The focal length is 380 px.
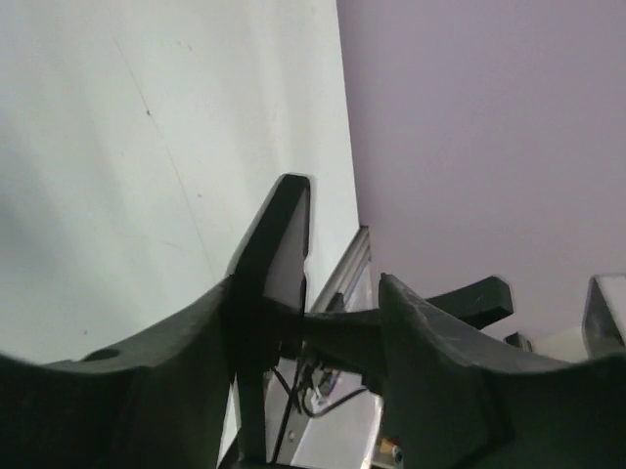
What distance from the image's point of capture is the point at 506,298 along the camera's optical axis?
195 mm

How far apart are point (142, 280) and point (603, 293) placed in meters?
0.253

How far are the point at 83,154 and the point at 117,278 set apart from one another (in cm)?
7.8

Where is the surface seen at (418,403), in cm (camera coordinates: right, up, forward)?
(2.5, -4.0, 9.3)

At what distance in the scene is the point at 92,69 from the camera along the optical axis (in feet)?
0.712

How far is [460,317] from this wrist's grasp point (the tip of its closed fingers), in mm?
92

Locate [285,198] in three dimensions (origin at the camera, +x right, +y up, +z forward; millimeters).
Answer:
(-12, 15, 145)

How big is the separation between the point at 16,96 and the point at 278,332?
169mm

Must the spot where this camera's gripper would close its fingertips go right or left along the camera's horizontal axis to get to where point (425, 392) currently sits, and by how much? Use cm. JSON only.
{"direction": "right", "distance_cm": 2.7}

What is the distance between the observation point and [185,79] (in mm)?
288

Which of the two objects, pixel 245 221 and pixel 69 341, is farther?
pixel 245 221

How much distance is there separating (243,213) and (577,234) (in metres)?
0.614

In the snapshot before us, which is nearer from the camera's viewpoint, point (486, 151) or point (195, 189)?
point (195, 189)

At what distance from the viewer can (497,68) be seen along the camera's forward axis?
0.593 metres

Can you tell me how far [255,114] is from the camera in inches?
15.03

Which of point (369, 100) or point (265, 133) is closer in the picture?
point (265, 133)

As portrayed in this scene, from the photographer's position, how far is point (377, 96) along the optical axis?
0.673 metres

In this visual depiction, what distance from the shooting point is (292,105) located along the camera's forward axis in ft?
1.505

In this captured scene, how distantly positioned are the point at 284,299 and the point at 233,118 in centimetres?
24.1

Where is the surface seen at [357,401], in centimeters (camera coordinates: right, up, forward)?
(8.5, -34.0, 79.2)

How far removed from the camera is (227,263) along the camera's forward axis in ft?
1.147

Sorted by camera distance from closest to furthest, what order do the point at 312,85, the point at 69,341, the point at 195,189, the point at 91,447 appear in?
the point at 91,447 < the point at 69,341 < the point at 195,189 < the point at 312,85

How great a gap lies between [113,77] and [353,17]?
508mm

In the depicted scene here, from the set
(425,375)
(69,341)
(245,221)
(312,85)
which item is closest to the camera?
(425,375)

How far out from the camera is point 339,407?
26.61 inches

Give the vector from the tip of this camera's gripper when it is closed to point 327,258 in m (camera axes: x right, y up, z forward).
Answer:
(0.019, -0.015, 0.448)

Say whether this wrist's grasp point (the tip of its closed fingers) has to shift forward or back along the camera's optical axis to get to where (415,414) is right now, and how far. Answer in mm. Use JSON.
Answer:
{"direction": "back", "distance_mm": 54}
